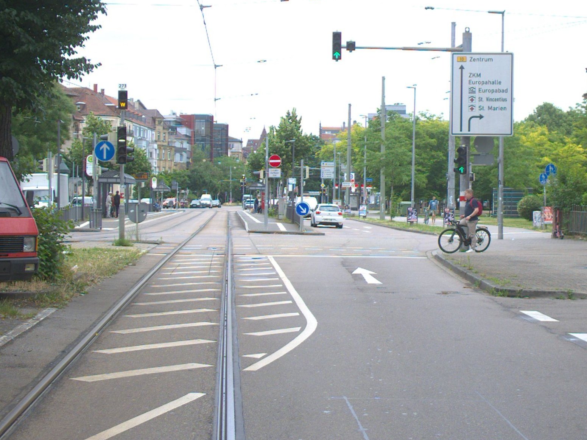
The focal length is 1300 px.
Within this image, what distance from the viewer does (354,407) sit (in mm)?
9413

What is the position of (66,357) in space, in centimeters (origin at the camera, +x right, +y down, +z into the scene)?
(-211, 127, 1210)

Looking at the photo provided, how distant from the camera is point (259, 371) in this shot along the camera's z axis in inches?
444

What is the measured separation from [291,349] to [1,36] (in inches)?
296

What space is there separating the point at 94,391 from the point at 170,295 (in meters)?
9.39

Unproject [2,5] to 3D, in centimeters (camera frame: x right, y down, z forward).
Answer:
(-402, -295, 1798)

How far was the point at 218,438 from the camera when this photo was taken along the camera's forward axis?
8.28 metres

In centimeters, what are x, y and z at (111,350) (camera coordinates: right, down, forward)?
(-178, 127, 1265)

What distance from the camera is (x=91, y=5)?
1831cm

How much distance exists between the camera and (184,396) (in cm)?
994

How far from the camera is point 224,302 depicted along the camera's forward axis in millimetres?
18263

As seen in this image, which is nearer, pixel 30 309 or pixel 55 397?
pixel 55 397

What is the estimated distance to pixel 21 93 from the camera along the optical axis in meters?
17.7

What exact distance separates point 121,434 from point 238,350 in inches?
185

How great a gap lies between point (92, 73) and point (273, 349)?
7.54 meters

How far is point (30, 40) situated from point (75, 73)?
1408mm

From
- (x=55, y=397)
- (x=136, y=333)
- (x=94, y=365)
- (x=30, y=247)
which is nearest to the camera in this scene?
(x=55, y=397)

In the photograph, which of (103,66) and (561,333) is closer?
(561,333)

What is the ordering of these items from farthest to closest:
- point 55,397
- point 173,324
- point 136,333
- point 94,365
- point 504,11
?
point 504,11 → point 173,324 → point 136,333 → point 94,365 → point 55,397

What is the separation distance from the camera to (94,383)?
10.5 m

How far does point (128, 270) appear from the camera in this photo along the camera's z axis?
24759 mm

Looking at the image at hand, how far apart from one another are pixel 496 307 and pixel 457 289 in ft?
11.4

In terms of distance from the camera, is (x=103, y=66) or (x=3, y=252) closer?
(x=3, y=252)
